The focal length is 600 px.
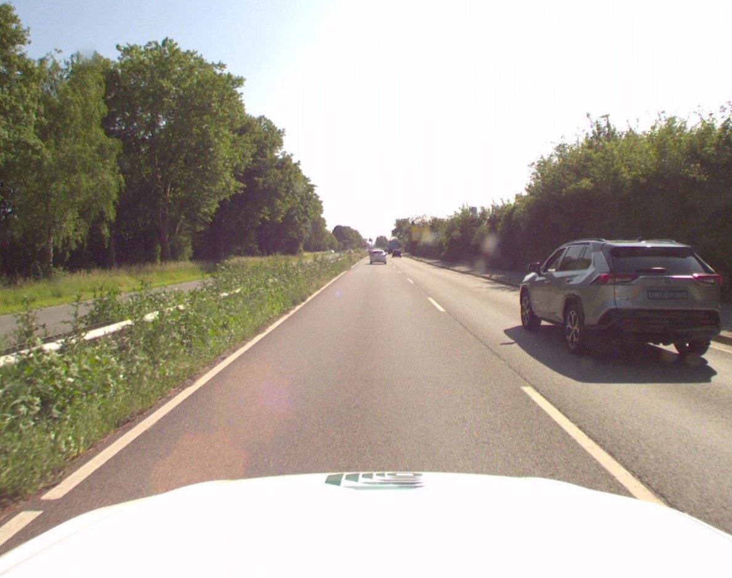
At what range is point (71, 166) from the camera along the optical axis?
28.3 m

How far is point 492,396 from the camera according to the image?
20.3 ft

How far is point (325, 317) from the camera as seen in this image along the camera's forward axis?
43.3 feet

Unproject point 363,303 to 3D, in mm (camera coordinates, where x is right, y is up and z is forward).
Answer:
(-72, -377, 16470)

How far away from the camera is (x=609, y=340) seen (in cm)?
749

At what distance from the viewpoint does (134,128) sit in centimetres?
4009

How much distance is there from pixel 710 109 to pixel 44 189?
27448 mm

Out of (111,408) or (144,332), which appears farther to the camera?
(144,332)

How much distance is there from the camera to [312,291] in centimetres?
2010

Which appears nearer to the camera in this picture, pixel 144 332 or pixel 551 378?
pixel 551 378

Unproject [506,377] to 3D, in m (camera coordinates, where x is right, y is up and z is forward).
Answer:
(1.64, -1.00, 7.02)

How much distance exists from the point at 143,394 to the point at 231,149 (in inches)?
1574

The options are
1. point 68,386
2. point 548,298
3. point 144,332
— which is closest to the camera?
point 68,386

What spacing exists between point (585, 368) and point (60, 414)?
5.84 m

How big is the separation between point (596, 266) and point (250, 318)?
6230 mm

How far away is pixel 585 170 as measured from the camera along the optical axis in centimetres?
2342

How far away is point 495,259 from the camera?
4135cm

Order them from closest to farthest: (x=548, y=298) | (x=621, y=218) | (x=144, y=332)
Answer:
(x=144, y=332), (x=548, y=298), (x=621, y=218)

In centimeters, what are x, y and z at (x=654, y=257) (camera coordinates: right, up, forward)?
(348, 39, 721)

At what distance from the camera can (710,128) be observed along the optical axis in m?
14.2

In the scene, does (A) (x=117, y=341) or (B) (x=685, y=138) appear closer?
(A) (x=117, y=341)

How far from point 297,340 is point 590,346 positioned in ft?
15.3

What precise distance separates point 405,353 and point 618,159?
13402 millimetres
